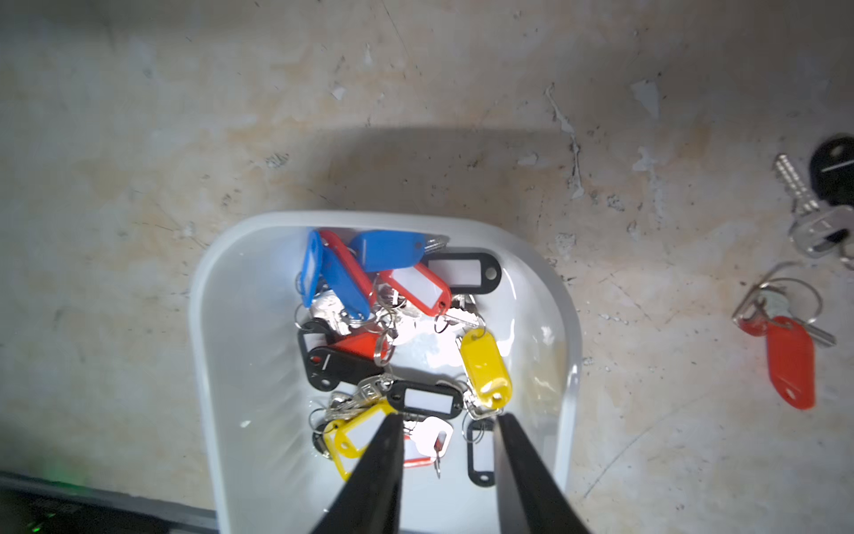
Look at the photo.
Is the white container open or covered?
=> Open at the top
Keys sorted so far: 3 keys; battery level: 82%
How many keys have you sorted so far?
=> I have sorted 3 keys so far.
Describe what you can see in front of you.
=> I see a white plastic bin holding keys with blue, red, black and yellow tags, standing on a worn, beige surface. More keys with a red tag and a black tag or key head lie outside it on the right. The dark tips of my gripper reach in over the bin from the bottom of the view.
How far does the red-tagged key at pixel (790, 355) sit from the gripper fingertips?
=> About 19.8 centimetres from the red-tagged key at pixel (790, 355).
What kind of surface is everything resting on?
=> A worn, stained, scuffed beige surface
